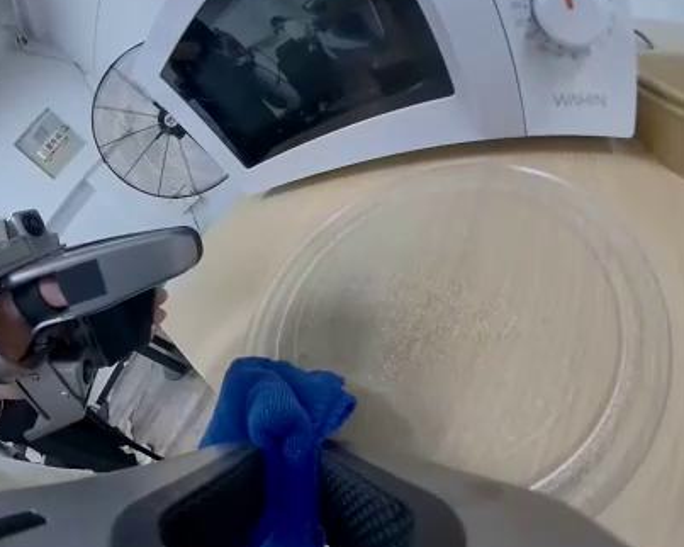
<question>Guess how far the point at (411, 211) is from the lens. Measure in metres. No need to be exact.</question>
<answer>0.20 metres</answer>
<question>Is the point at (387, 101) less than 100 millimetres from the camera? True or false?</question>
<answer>false</answer>
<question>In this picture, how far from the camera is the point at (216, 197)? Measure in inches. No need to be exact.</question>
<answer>96 inches</answer>
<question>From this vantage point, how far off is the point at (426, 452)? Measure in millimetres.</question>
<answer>92 millimetres</answer>
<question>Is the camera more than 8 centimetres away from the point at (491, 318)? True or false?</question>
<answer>true</answer>
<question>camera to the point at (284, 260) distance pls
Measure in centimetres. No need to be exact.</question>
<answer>24 centimetres</answer>
